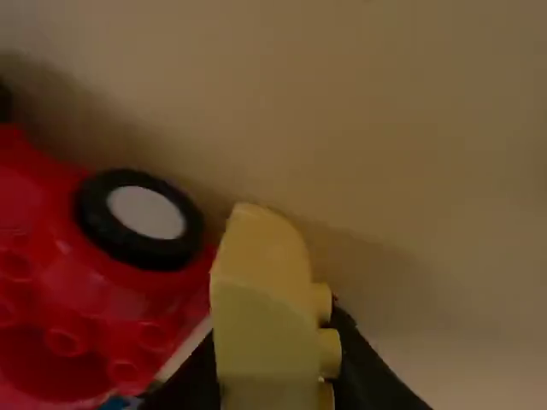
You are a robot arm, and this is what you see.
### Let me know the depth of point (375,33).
I'd estimate 2.7 inches.

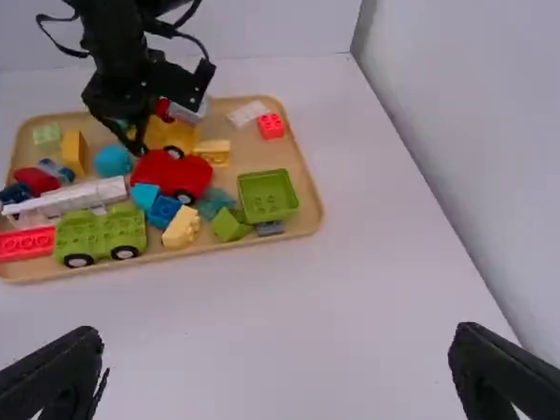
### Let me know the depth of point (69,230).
I'd estimate 15.8 inches.

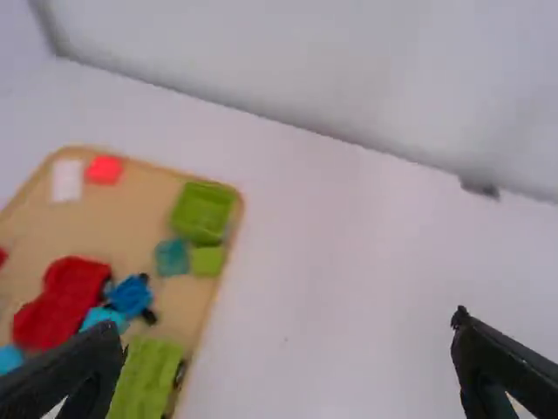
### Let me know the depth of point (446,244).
I'd estimate 19.1 inches.

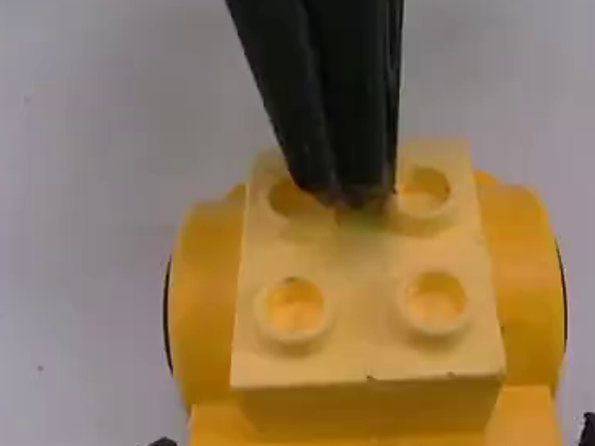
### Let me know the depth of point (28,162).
I'd estimate 6.1 inches.

